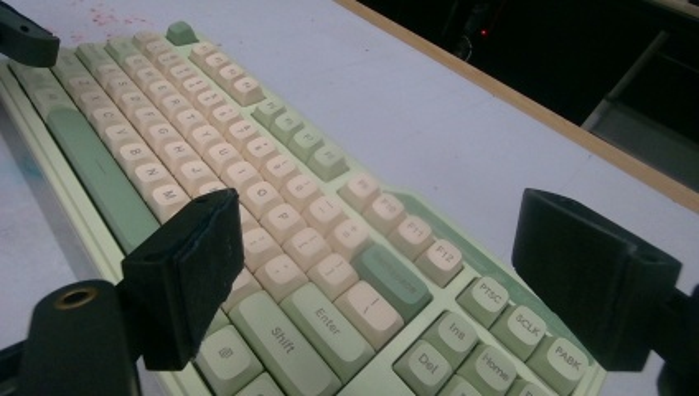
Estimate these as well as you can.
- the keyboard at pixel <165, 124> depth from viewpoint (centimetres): 20.9
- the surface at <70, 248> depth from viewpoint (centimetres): 17.5
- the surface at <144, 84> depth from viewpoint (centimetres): 23.5
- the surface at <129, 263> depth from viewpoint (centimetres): 6.3
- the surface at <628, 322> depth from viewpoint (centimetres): 6.6
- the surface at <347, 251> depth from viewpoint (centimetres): 17.0
